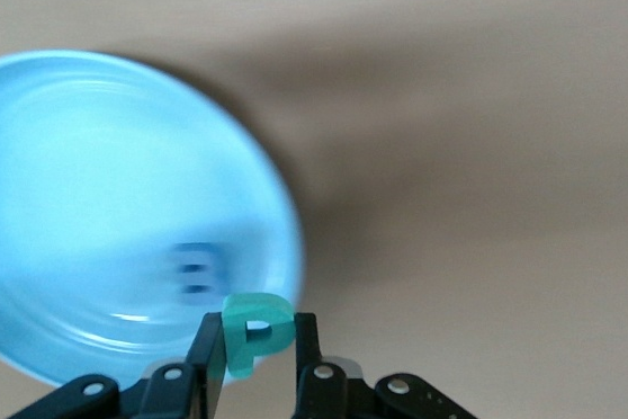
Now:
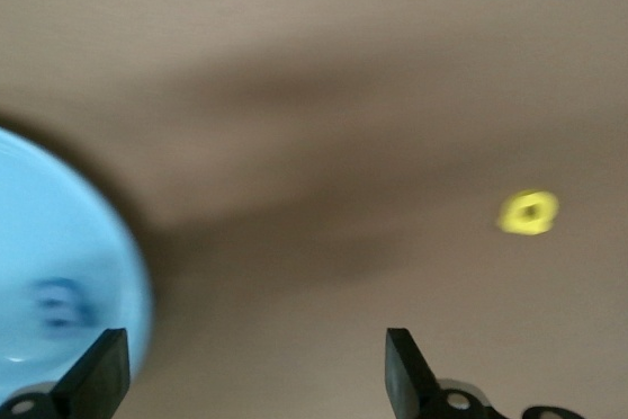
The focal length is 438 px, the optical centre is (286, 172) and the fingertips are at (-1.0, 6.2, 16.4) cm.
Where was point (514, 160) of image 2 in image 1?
out of view
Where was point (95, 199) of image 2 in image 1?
[263, 164]
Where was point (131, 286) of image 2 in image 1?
[279, 259]
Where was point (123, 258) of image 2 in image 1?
[279, 230]
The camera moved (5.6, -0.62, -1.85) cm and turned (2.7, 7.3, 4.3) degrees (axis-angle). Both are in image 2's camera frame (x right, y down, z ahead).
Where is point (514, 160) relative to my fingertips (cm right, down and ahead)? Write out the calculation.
Match in image 1: out of view, so can't triangulate
Depth by eye: about 24.7 cm
Right of the camera = (x - centre x) * depth / focal length = (514 - 286) * 24.7 / 438 = 12.9 cm
Down from the camera = (y - centre y) * depth / focal length = (160 - 172) * 24.7 / 438 = -0.7 cm
Offset = (right, down, depth) - fingertips = (12.9, -0.7, 24.7) - (-1.0, 6.2, 16.4) = (13.9, -6.9, 8.3) cm
Between the fingers? no
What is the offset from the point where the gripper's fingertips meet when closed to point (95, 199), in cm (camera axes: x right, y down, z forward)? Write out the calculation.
Match in image 1: (263, 164)
Lens distortion: small
With the camera's turn undone = (263, 164) rotated by (-2.7, -7.3, -4.3) degrees = (207, 189)
Parallax in x = 207 - 95 = 112 px
Pixels from centre = 207 - 286 = -79 px
Depth = (focal length * move right - pixels from centre * move ahead) / parallax = (438 * 5.6 - (-79) * (-1.85)) / 112 = (2452.8 - 146.15) / 112 = 2306.65 / 112 = 20.6 cm
Right of the camera = (x - centre x) * depth / focal length = (95 - 286) * 20.6 / 438 = -9.0 cm
Down from the camera = (y - centre y) * depth / focal length = (199 - 172) * 20.6 / 438 = 1.3 cm
Offset = (right, down, depth) - fingertips = (-9.0, 1.3, 20.6) - (-1.0, 6.2, 16.4) = (-8.0, -4.9, 4.2) cm
Between the fingers? no
